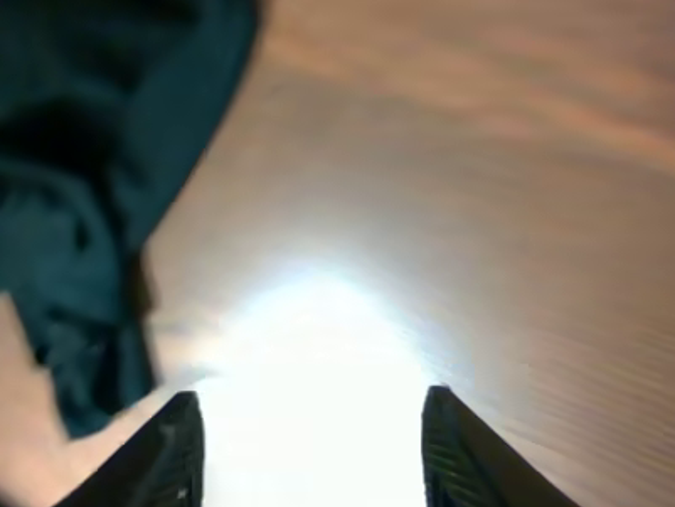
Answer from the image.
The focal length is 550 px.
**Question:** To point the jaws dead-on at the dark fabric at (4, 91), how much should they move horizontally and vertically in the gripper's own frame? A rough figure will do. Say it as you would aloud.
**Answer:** eight inches to the left and zero inches up

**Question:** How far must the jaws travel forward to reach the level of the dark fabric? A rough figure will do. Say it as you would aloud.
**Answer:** eleven inches

